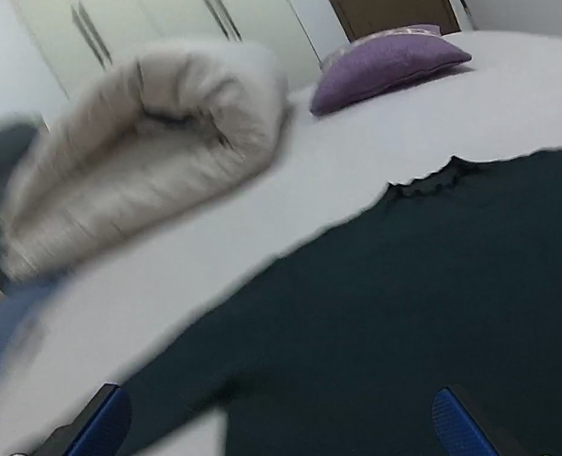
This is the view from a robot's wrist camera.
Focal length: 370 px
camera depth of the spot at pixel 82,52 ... 212.2 cm
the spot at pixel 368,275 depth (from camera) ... 31.4 cm
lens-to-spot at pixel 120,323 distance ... 49.2 cm
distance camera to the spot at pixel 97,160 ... 81.3 cm
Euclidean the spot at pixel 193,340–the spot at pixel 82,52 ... 261.0 cm
